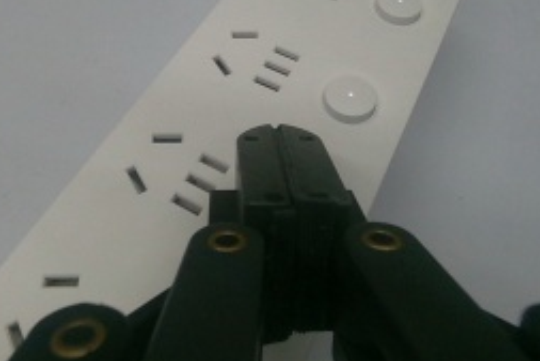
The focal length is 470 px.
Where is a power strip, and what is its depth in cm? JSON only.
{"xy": [308, 56], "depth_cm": 13.7}
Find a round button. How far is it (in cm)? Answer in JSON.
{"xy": [351, 97], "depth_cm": 12.6}
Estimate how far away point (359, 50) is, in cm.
13.8
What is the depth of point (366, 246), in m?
0.07
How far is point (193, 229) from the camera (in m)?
0.11
